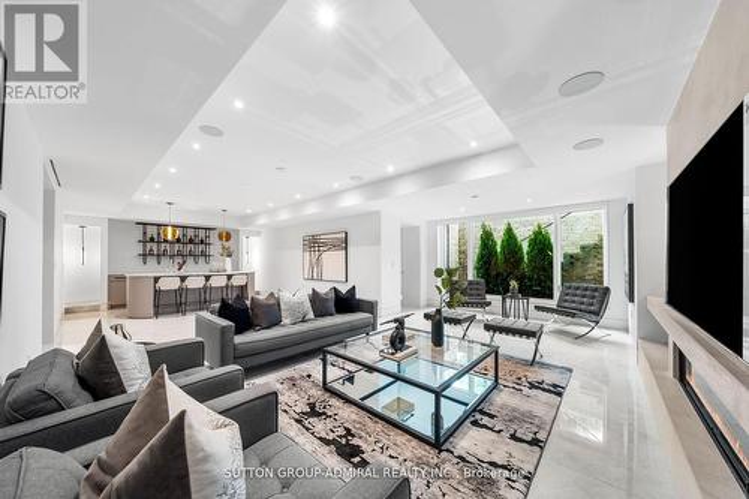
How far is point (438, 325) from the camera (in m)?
2.934
